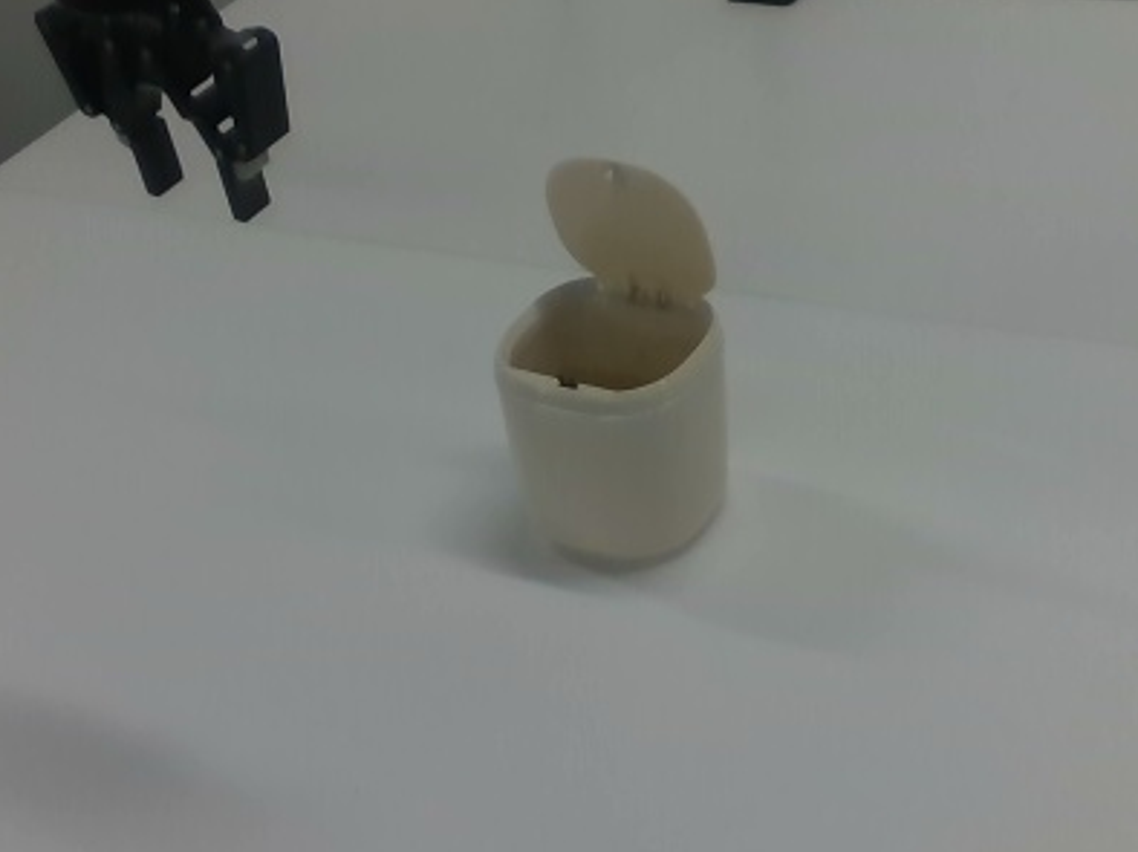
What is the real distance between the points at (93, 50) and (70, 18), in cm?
2.1
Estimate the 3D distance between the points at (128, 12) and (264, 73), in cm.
6.7
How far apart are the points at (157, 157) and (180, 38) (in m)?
0.104
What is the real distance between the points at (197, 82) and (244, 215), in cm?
7.3
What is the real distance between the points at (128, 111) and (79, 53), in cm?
3.8
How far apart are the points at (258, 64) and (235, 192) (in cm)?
7.9
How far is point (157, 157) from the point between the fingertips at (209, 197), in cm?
3.4
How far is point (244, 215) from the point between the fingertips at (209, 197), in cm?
3.6
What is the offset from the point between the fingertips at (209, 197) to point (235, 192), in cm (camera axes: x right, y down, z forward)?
1.9, 0.0, -3.5
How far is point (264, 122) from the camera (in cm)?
83.6
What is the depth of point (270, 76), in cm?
81.7
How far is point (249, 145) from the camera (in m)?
0.827
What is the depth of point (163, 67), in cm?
81.9
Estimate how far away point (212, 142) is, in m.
0.843
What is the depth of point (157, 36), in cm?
81.9
